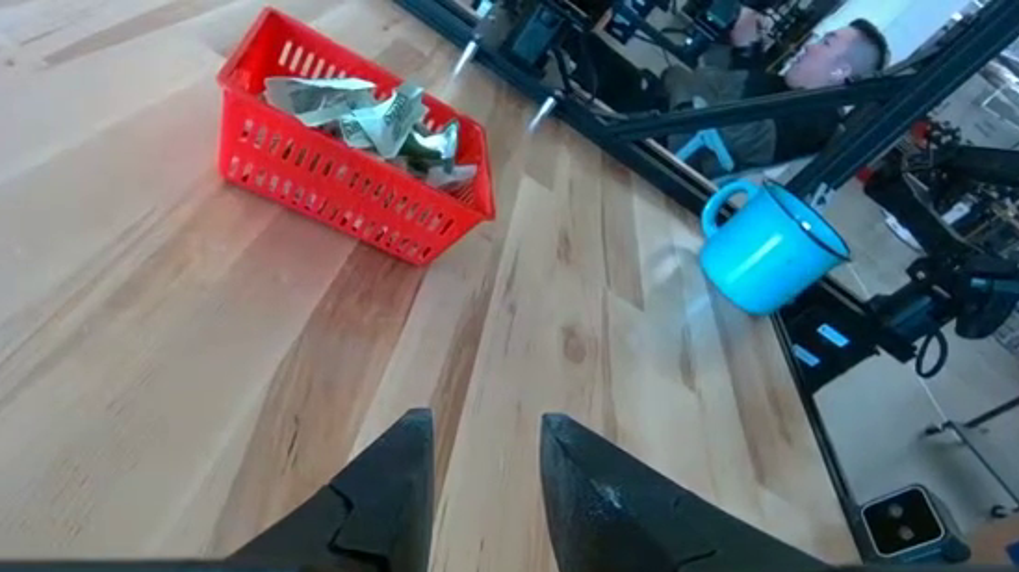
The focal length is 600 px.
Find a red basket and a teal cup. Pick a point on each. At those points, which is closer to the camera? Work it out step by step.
Red basket: pixel (281, 158), depth: about 30.1 cm
Teal cup: pixel (776, 247), depth: about 56.3 cm
Compare the depths: 30.1 < 56.3
Closer to the camera: red basket
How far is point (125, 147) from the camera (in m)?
0.299
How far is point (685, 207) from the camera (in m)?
0.747
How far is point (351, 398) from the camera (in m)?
0.273
